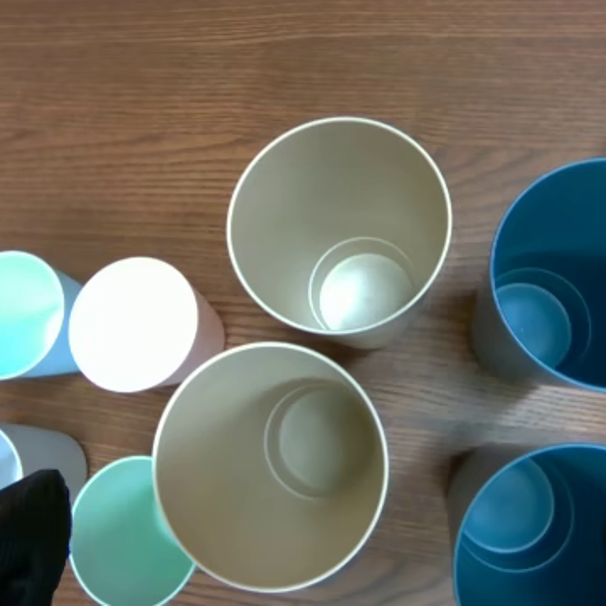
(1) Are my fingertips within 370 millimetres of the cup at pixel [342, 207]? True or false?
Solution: True.
